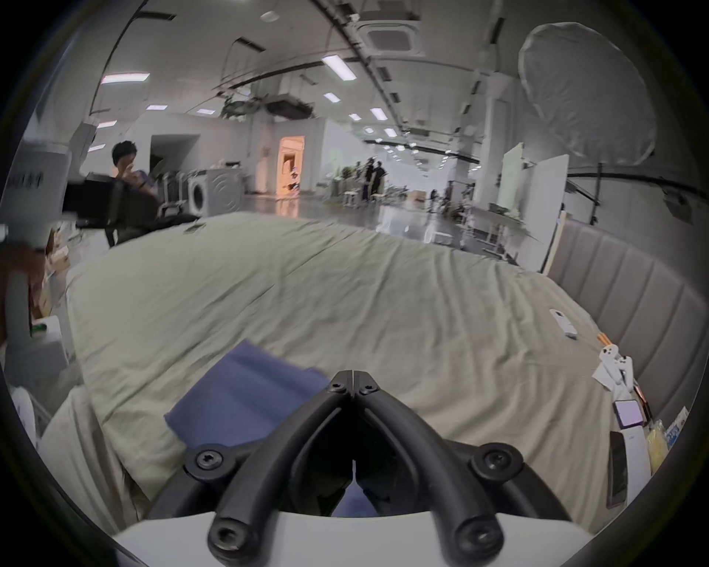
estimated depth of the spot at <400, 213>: 539.4cm.
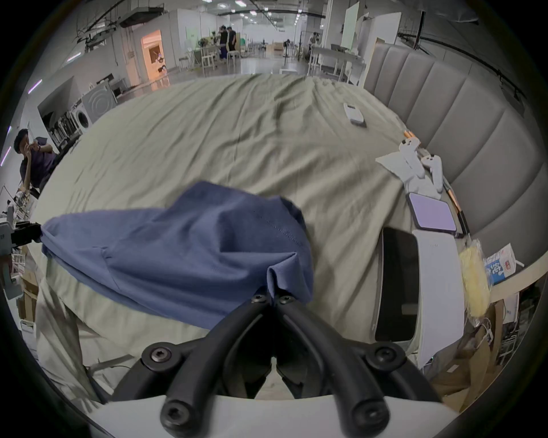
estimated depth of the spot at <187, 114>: 35.8cm.
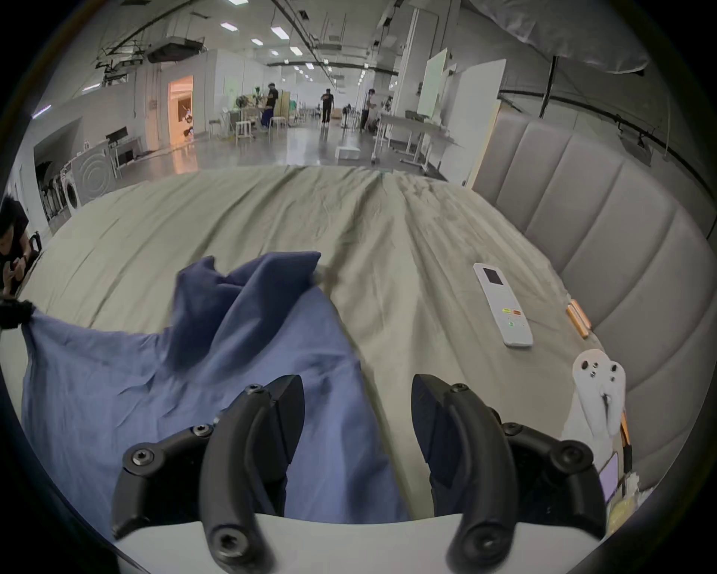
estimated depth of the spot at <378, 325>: 21.1cm.
